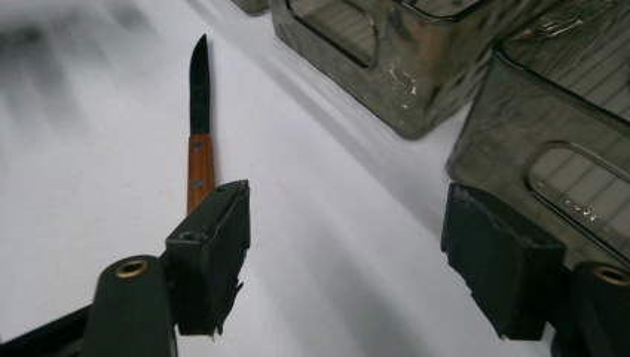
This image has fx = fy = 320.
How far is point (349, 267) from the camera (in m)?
0.15
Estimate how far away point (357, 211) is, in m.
0.17
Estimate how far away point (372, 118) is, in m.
0.20
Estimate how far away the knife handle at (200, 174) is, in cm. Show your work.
Physical size ≈ 1.3 cm
Edge pixels: (189, 174), (213, 174)
Apparent size = 213 − 189 = 24 px
Depth = focal length × physical size ÷ apparent size = 320 × 1.3 ÷ 24 = 17.3 cm
